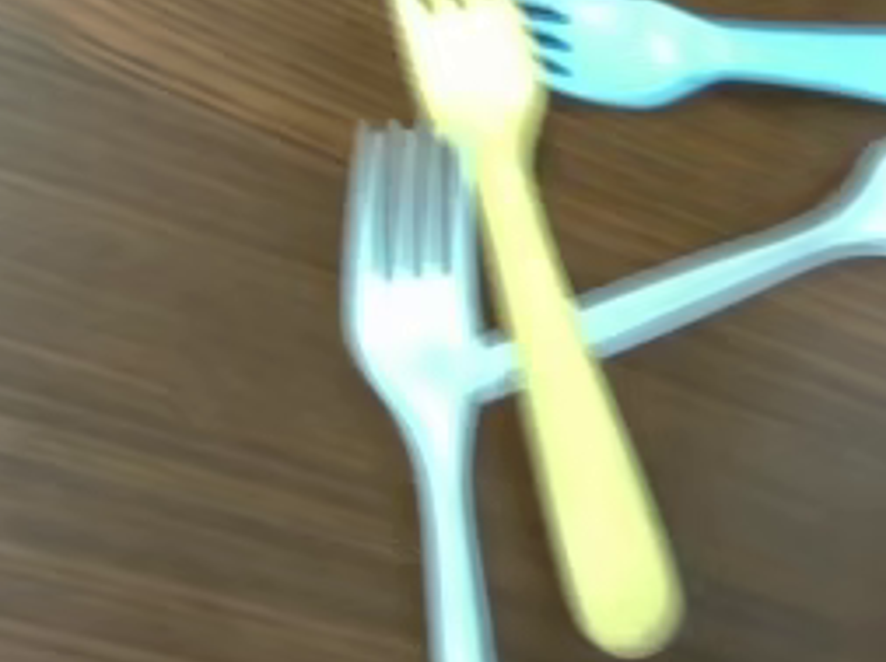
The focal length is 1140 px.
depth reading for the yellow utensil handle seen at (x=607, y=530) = 9 in
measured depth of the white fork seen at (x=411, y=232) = 9 in
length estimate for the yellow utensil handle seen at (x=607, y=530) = 4 in
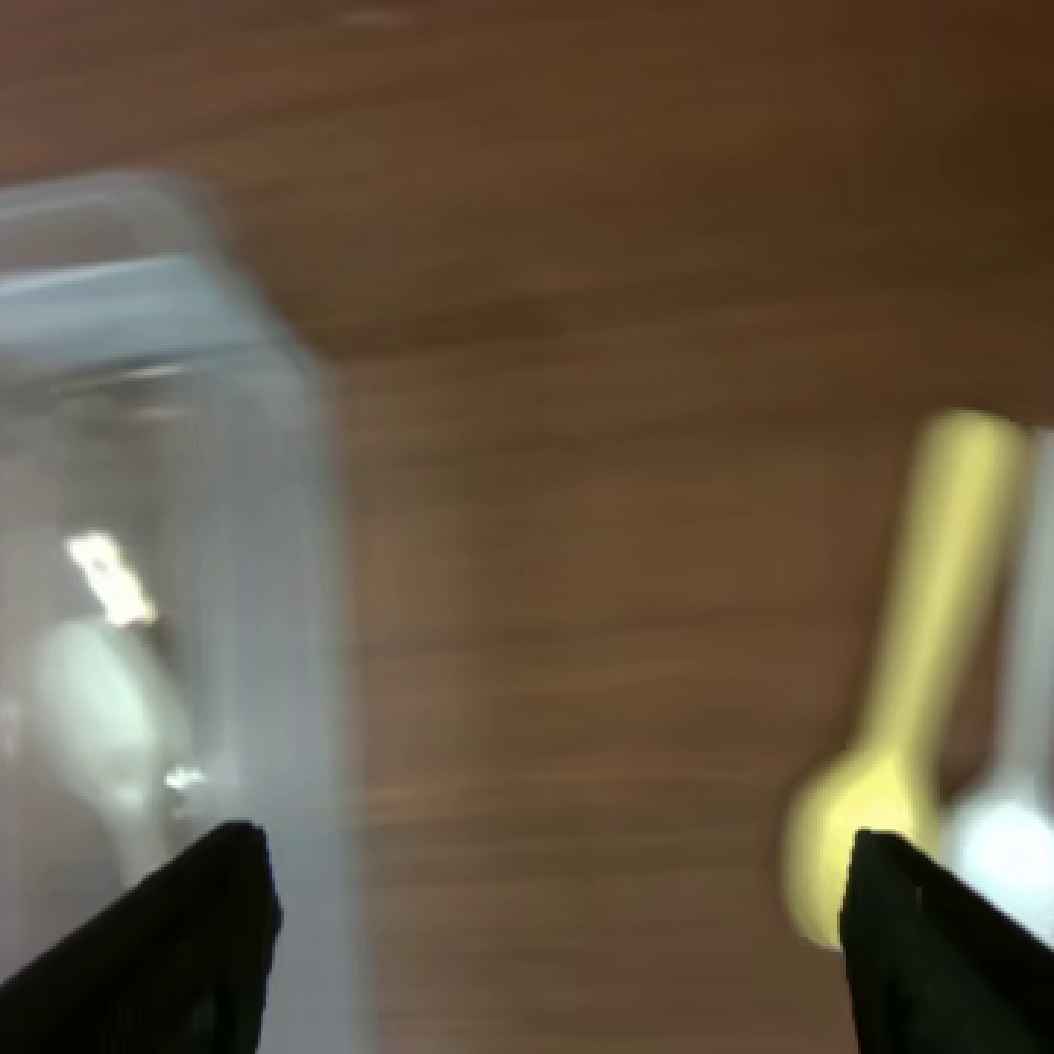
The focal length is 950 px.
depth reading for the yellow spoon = 11 in
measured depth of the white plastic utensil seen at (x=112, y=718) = 12 in
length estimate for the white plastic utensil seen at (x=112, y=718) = 3 in
